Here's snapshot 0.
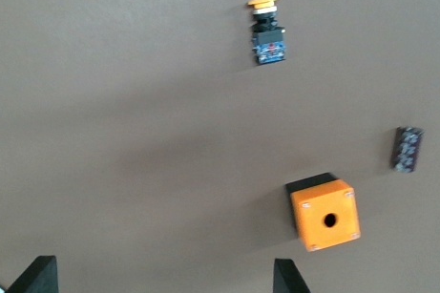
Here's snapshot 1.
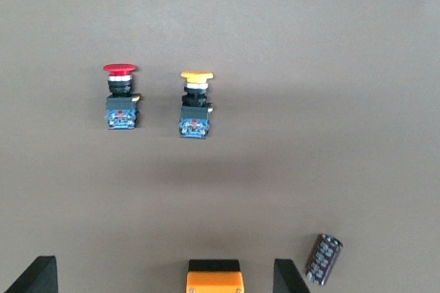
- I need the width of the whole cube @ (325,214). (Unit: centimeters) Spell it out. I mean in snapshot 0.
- eight centimetres
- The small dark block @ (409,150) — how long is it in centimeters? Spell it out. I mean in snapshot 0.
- seven centimetres
